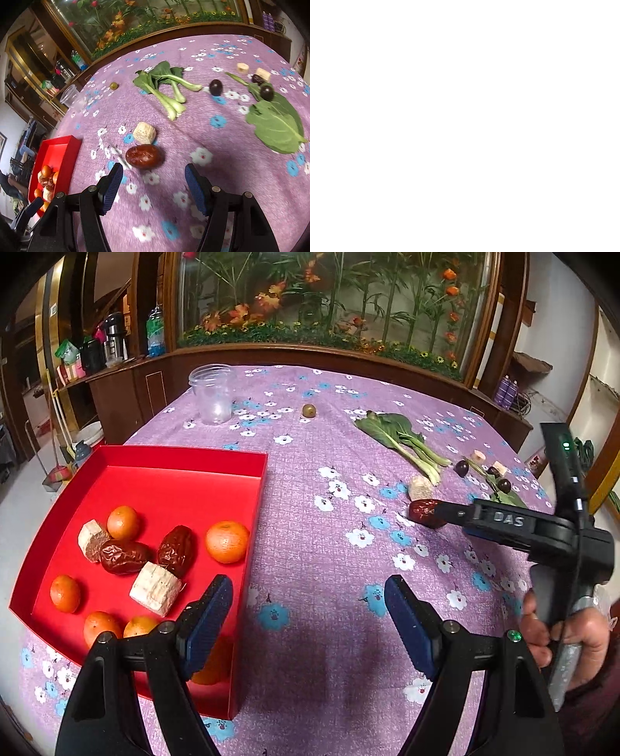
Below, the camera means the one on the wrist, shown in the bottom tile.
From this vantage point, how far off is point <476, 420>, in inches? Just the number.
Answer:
21.7
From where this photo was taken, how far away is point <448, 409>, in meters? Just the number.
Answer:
0.557
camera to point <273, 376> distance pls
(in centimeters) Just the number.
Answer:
50.9
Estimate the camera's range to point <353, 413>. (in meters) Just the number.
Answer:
0.419
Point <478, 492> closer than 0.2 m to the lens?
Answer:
No
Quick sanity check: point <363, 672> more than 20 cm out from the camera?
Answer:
No
